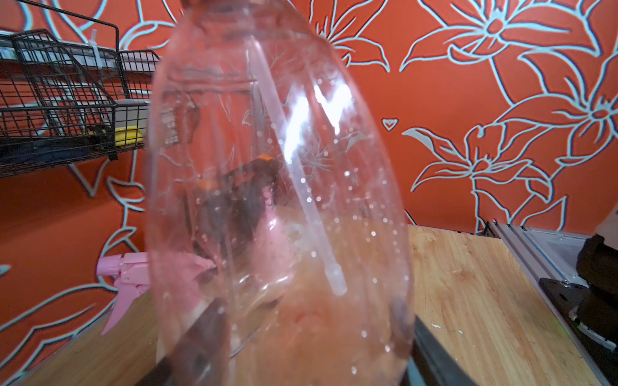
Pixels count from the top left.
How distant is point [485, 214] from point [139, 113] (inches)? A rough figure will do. about 32 inches
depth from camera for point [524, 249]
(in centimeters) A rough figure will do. about 50 centimeters
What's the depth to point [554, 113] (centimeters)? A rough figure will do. about 49 centimeters
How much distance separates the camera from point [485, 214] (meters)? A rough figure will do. about 0.62 meters
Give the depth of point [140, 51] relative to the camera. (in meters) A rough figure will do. about 0.35 meters
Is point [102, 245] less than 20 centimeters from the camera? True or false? false
